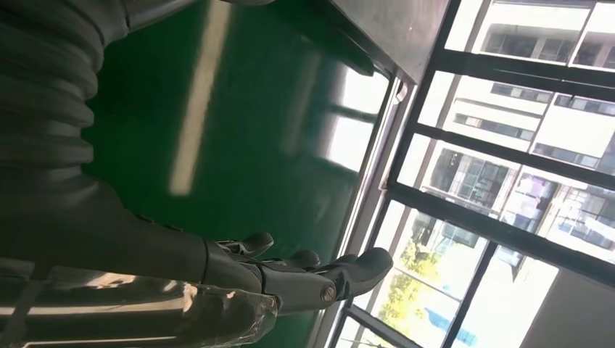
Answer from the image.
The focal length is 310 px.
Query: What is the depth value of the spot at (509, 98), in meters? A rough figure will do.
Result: roughly 2.4 m
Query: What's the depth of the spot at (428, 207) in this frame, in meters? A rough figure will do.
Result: roughly 2.6 m
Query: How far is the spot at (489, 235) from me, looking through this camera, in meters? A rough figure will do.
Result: roughly 2.4 m
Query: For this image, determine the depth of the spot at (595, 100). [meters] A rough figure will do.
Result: roughly 2.1 m
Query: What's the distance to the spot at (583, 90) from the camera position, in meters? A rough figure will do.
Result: roughly 2.1 m
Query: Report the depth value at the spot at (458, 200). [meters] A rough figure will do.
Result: roughly 2.5 m
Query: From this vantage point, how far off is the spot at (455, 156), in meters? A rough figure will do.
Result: roughly 2.5 m
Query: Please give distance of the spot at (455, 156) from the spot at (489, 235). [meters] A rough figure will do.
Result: roughly 0.7 m
